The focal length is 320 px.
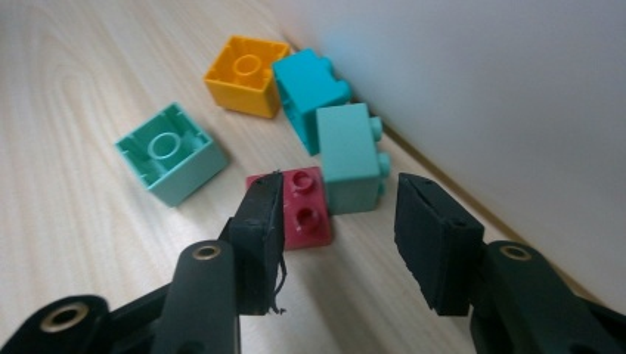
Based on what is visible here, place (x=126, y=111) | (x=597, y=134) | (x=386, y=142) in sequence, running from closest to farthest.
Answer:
1. (x=597, y=134)
2. (x=386, y=142)
3. (x=126, y=111)

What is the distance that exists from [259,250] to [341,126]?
0.064 meters

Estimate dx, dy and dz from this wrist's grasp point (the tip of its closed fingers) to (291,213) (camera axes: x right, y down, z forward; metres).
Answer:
(-0.017, 0.008, 0.012)

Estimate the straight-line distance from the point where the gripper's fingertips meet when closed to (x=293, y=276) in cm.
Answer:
3.8

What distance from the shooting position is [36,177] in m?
0.159

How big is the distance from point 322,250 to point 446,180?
60mm

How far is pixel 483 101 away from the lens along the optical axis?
0.085 meters

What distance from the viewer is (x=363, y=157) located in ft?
0.364

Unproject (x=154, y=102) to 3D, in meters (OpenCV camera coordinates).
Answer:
(-0.087, -0.041, 0.175)

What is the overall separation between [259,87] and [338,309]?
10.5 cm

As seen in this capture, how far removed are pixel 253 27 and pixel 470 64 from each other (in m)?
0.152

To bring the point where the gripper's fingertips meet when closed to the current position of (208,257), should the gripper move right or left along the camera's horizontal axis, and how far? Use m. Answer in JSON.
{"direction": "left", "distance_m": 0.030}

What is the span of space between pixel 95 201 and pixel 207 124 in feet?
0.207

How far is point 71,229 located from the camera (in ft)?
0.470

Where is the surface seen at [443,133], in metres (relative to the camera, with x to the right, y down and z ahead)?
(0.044, -0.015, 0.108)

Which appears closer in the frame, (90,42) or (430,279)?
(430,279)

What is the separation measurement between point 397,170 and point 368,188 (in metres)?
0.043

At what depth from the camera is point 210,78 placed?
5.90 inches

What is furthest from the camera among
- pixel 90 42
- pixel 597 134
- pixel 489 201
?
pixel 90 42

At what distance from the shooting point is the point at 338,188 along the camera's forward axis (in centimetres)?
11.4

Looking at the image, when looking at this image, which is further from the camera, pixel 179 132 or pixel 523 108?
pixel 179 132

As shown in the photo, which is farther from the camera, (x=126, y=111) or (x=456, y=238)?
(x=126, y=111)

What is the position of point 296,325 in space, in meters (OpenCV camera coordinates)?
(-0.006, 0.054, 0.116)

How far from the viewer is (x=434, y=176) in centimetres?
13.7

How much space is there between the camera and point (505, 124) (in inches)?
3.31

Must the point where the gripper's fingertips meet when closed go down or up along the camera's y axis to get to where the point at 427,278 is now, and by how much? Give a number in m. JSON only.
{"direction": "down", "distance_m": 0.018}

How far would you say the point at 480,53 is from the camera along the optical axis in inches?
3.02
